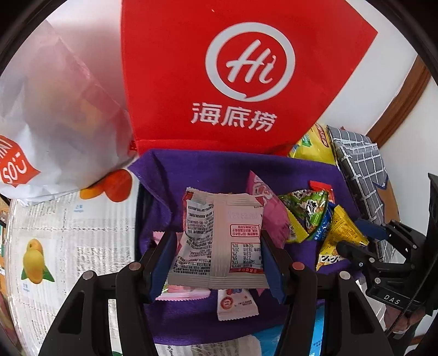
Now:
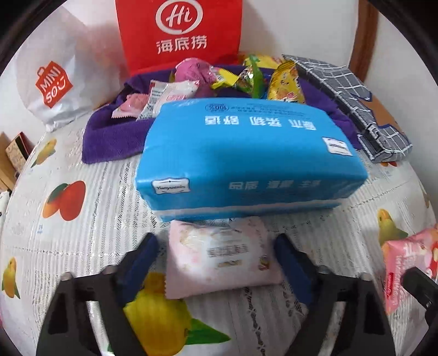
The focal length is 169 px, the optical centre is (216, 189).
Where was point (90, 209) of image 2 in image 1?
out of view
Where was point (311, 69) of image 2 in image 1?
[358, 176]
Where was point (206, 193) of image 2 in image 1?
out of view
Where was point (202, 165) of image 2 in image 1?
out of view
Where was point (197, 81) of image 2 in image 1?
hidden
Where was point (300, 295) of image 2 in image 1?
on the gripper
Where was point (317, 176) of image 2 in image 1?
out of view
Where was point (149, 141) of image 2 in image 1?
out of view
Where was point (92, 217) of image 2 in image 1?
out of view
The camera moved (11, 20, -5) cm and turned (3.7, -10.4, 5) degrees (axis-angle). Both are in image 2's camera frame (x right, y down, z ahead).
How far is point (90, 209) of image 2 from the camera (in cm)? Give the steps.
Same point in image 1: out of view, so can't triangulate
Depth by eye ≈ 12.8 cm
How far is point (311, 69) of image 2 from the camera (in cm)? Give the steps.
Same point in image 1: (358, 176)
Lens distortion: too large to triangulate
Depth by eye ≈ 22.7 cm
